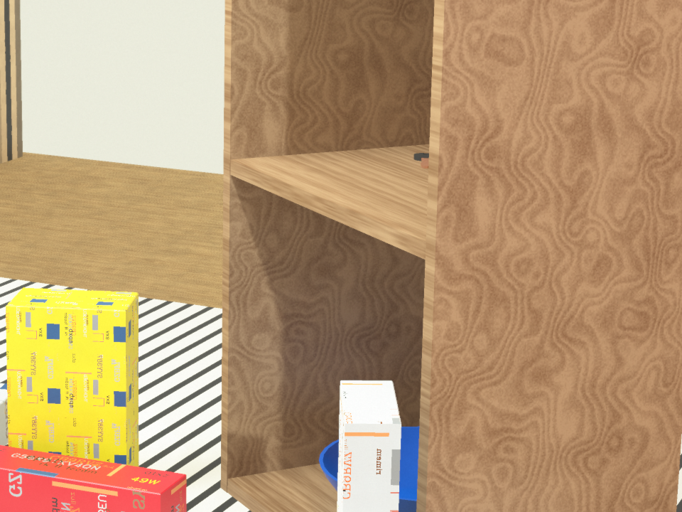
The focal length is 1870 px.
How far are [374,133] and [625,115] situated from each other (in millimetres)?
322

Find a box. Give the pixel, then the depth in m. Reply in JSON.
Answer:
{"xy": [74, 373], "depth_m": 1.522}

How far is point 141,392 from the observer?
180.7 centimetres

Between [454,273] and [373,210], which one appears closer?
[454,273]

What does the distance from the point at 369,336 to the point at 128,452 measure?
0.224 metres

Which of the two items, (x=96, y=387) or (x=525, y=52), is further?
(x=96, y=387)

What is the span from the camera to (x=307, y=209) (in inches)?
60.32

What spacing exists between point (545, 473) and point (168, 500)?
1.035 ft

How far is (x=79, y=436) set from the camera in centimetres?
153.5

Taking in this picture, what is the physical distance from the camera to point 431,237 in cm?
122.3

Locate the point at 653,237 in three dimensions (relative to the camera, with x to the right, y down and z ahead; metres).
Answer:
(0.218, -0.013, 1.306)

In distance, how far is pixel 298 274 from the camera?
154.2 centimetres

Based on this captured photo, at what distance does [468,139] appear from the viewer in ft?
3.982

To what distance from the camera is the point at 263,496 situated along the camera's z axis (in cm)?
151.7

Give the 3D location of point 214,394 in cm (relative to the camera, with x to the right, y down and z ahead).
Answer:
(-12.2, 13.4, 180.8)

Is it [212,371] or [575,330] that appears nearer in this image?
[575,330]

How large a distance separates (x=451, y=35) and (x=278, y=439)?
1.624ft

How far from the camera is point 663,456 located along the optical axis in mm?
1356
